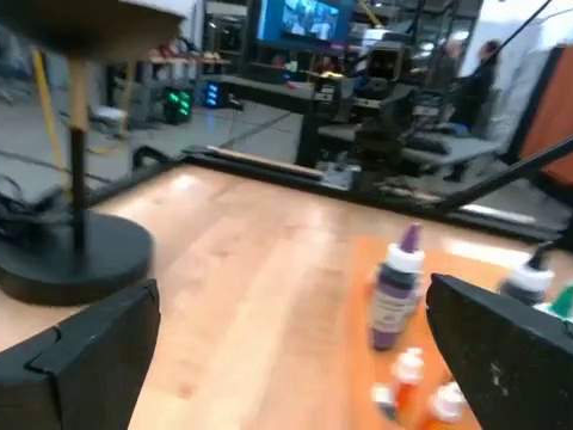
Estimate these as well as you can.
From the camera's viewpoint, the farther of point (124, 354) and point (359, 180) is point (359, 180).
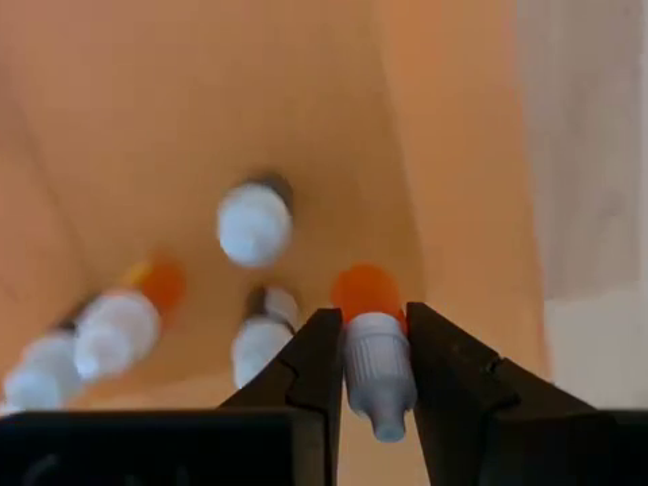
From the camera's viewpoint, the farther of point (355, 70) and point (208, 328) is point (208, 328).
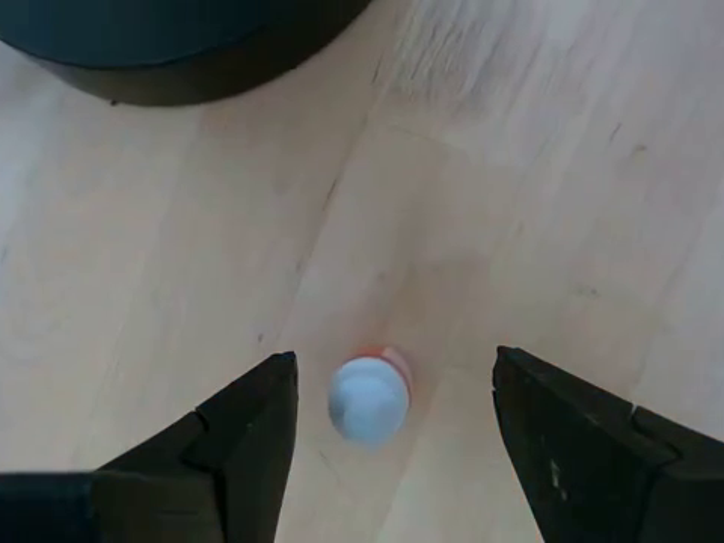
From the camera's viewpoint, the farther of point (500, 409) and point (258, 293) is point (258, 293).
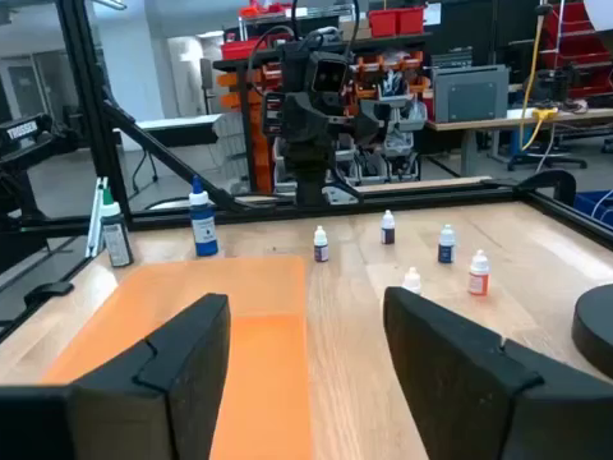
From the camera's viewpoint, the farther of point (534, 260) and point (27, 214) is point (27, 214).
